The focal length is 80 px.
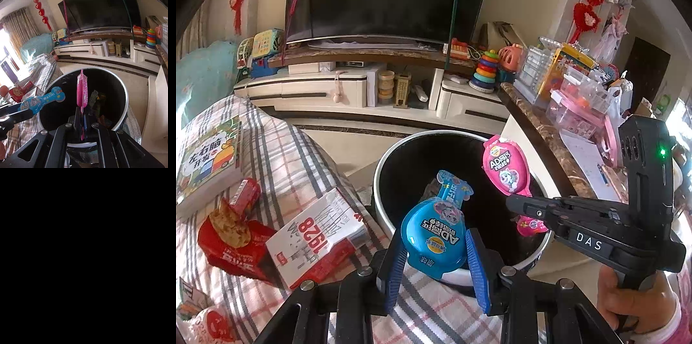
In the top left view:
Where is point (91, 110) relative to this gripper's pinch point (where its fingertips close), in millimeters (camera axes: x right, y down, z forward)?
(33, 51, 147)

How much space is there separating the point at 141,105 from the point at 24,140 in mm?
789

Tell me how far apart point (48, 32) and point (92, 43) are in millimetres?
1388

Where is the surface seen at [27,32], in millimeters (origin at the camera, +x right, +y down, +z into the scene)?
(-1705, -1621, 1585)

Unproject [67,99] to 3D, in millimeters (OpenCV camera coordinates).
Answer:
(-53, 51, 252)

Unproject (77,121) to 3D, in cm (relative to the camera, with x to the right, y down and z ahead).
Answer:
(-0.8, 4.2, 8.2)

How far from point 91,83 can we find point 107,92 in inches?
2.18

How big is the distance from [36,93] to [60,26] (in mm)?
1913

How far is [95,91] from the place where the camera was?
0.277 metres

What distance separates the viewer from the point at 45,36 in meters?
1.480

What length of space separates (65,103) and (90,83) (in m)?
0.105

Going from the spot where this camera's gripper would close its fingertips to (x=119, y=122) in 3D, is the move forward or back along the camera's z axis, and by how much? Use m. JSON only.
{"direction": "back", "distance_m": 0.025}

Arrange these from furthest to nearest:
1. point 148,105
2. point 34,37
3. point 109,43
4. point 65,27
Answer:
point 34,37 > point 65,27 > point 109,43 > point 148,105

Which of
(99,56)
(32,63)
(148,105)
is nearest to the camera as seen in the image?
(148,105)

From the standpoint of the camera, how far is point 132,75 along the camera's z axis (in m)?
0.814

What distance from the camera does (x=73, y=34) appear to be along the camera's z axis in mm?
1280

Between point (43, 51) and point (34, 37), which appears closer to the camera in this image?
point (43, 51)

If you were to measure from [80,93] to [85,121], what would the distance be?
0.041 m

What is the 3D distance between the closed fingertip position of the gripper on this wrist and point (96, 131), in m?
0.060

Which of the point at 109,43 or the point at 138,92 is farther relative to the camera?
the point at 109,43

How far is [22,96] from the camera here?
8.86 inches

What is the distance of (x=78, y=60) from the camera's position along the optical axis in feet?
4.607

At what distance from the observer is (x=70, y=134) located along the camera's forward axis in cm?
6.8

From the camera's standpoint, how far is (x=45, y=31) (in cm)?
175.3

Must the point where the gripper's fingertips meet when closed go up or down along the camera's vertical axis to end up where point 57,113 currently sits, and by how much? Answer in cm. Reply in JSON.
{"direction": "down", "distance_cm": 4.0}

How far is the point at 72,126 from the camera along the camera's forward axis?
7.3cm

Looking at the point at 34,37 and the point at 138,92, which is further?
the point at 34,37
